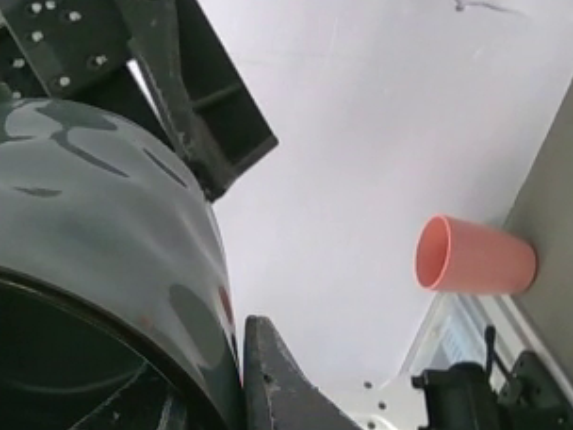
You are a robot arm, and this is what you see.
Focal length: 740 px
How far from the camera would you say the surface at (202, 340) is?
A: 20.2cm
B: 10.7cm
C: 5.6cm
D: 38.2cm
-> B
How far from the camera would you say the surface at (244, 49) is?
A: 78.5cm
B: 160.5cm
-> A
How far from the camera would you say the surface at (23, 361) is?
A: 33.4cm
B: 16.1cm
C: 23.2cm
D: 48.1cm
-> B
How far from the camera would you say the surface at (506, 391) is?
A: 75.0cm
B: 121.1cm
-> A
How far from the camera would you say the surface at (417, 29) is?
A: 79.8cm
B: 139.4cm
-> A
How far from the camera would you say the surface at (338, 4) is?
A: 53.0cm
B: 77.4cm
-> B
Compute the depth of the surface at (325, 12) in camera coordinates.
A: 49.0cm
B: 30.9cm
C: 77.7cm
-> C
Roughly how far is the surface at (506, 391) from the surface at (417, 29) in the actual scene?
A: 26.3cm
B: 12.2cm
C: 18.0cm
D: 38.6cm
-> D
